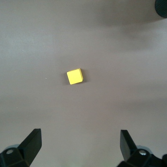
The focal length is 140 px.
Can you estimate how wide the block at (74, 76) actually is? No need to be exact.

About 6 centimeters.

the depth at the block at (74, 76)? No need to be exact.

About 51 centimeters.

